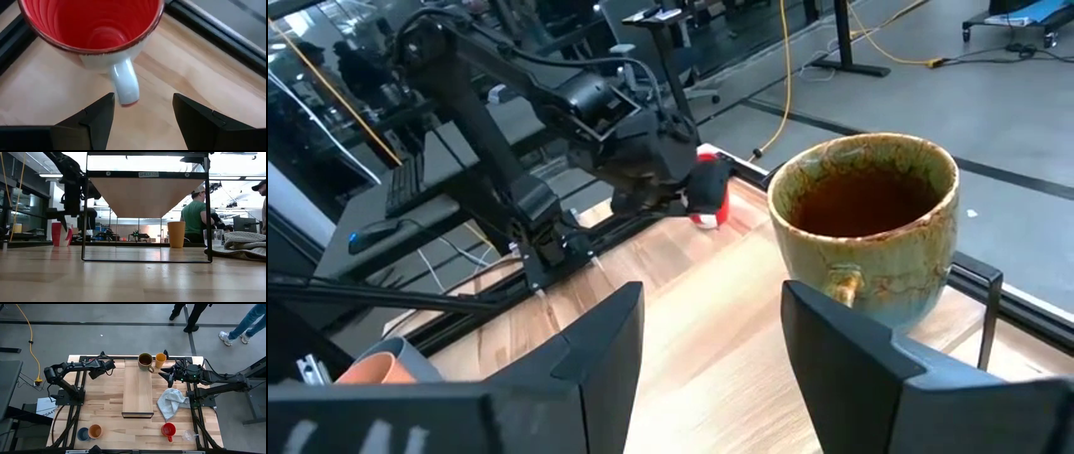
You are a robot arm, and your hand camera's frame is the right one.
[INFO] camera range gap point x=770, y=319 over point x=829, y=321: 239 mm.
[INFO] point x=741, y=212 distance from the olive mug at x=873, y=221: 417 mm.
[INFO] the olive mug at x=873, y=221 or point x=383, y=369 farther away: Point x=383, y=369.
[INFO] point x=979, y=94 to point x=894, y=211 depth separation: 2121 mm.
